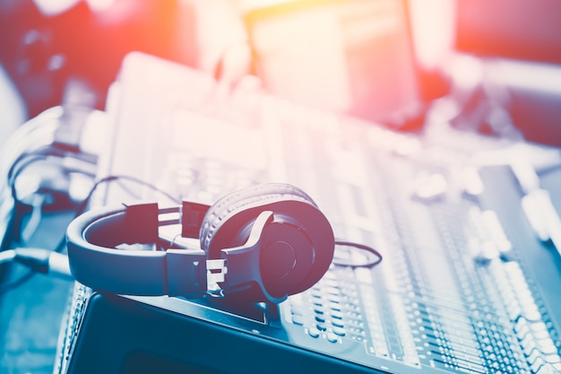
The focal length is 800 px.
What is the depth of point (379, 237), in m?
0.75
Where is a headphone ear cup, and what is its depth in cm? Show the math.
Pixel: (281, 242)
Edge pixels: (211, 206), (330, 262)
Size in the image = √((330 − 211)² + (262 − 206)²) = 132 px
Physical size ≈ 9.4 cm
Depth = focal length × physical size ÷ size in the image = 800 × 9.4 ÷ 132 = 57.0 cm
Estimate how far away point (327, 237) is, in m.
0.59
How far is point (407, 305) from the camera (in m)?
0.67
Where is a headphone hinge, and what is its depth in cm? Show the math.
Pixel: (186, 273)
Edge pixels: (183, 249), (190, 297)
Size in the image = √((190 − 183)² + (297 − 249)²) = 49 px
Physical size ≈ 3.2 cm
Depth = focal length × physical size ÷ size in the image = 800 × 3.2 ÷ 49 = 52.2 cm
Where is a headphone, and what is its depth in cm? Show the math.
Pixel: (225, 256)
Edge pixels: (69, 253), (332, 239)
Size in the image = √((332 − 69)² + (253 − 239)²) = 263 px
Physical size ≈ 18.7 cm
Depth = focal length × physical size ÷ size in the image = 800 × 18.7 ÷ 263 = 56.9 cm
